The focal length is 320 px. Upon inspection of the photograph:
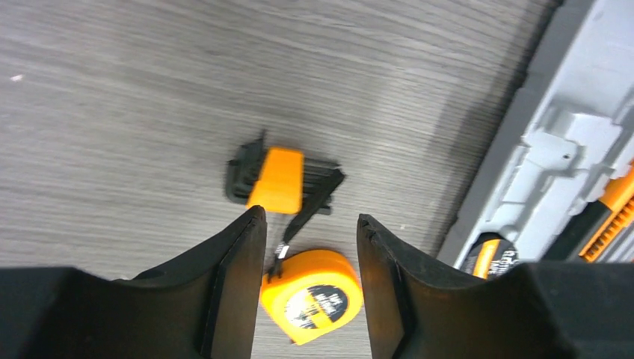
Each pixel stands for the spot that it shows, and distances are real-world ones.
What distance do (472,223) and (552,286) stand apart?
0.540ft

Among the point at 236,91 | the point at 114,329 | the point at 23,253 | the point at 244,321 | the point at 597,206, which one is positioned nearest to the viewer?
the point at 114,329

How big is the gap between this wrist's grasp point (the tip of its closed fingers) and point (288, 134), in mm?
44

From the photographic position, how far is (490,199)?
16.2cm

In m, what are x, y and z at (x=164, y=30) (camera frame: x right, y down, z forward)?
(-0.062, -0.061, 0.130)

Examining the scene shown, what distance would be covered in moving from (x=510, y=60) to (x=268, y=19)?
0.396ft

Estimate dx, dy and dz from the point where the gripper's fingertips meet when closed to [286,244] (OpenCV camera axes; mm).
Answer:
(-14, 18, 33)

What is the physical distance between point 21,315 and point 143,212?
0.15m

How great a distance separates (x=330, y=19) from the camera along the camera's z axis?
5.45 inches

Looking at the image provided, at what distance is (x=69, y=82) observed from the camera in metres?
0.13

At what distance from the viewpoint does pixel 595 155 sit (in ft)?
0.59

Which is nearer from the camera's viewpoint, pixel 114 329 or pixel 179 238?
pixel 114 329

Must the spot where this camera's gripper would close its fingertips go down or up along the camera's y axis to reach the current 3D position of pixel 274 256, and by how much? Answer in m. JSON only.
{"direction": "down", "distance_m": 0.027}

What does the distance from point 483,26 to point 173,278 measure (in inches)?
6.50

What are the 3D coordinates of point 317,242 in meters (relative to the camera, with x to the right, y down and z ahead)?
(0.000, 0.039, 0.200)

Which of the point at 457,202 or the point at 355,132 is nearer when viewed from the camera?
the point at 355,132

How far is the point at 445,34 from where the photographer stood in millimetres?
150

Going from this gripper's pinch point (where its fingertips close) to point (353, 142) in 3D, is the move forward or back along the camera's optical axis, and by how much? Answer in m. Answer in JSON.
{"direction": "forward", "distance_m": 0.020}

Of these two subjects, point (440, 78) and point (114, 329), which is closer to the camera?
point (114, 329)

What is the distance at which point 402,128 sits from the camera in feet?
0.56

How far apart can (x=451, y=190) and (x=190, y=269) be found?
0.536ft

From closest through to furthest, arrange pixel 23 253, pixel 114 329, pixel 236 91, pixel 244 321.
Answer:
1. pixel 114 329
2. pixel 244 321
3. pixel 236 91
4. pixel 23 253

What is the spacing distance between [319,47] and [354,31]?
1.7 centimetres

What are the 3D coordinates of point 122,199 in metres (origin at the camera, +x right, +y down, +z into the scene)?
(-0.100, 0.010, 0.164)

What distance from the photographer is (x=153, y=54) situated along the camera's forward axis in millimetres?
134

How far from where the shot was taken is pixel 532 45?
0.16 metres

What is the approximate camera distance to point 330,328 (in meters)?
0.21
